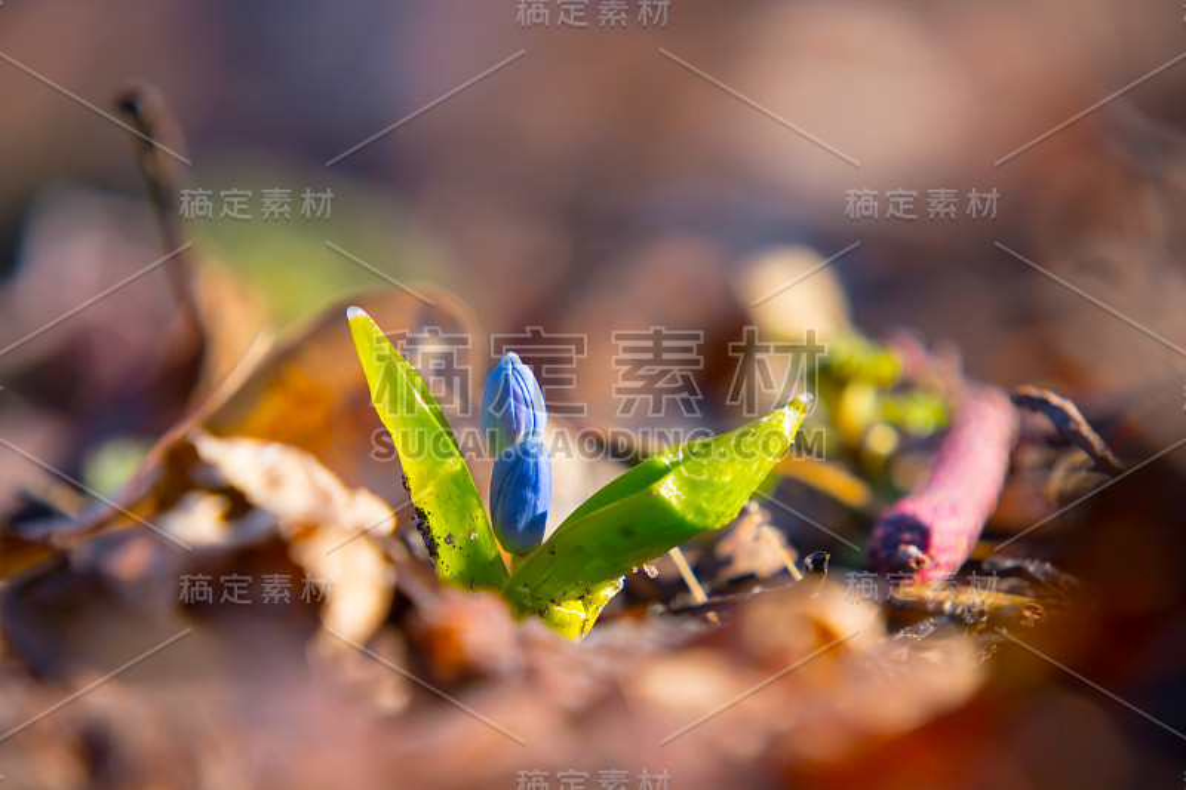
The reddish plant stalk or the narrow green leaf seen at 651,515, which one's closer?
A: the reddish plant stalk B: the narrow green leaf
B
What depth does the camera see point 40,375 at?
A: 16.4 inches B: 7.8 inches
B
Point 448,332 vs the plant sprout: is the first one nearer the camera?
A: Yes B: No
B
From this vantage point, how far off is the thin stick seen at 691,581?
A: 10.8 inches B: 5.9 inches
B
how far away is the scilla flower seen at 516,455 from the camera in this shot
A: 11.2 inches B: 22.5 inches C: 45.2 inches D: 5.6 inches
D
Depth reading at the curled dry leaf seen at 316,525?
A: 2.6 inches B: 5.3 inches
B
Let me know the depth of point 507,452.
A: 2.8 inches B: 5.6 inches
B
